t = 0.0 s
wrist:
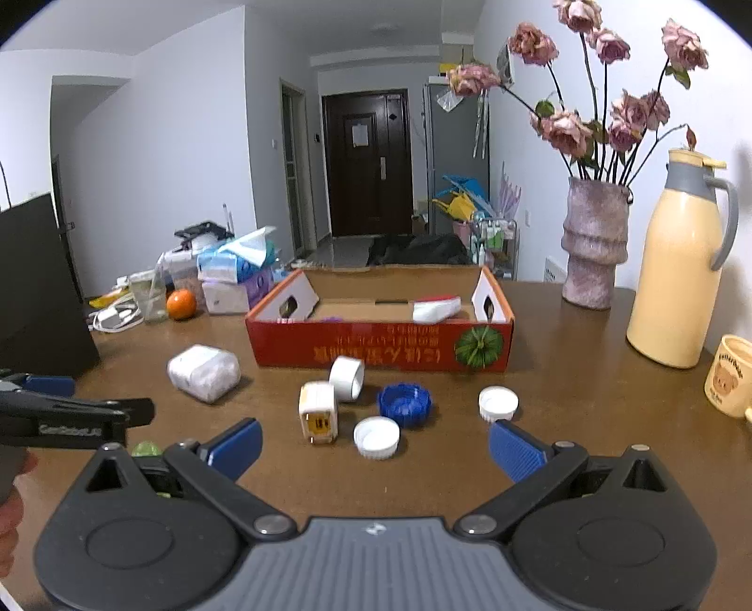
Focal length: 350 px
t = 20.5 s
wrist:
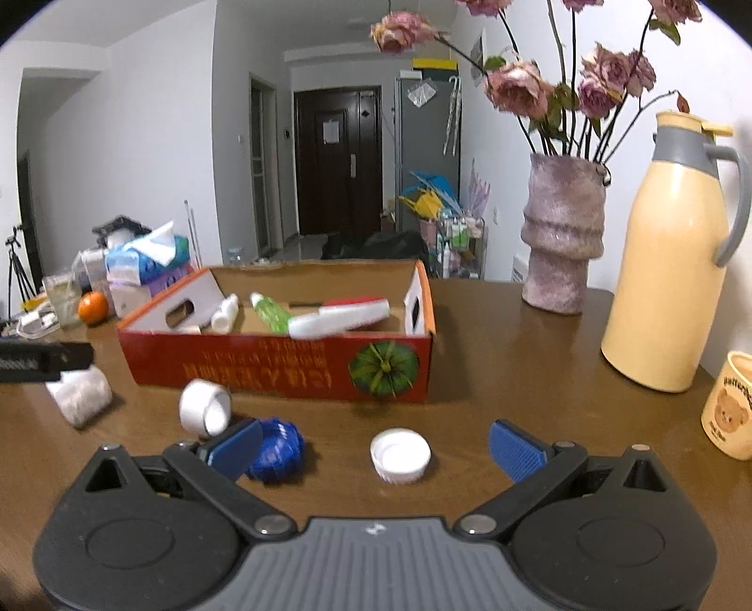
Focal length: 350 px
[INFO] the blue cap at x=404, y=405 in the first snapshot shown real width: 56 mm.
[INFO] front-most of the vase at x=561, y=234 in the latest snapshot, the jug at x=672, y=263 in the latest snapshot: The jug.
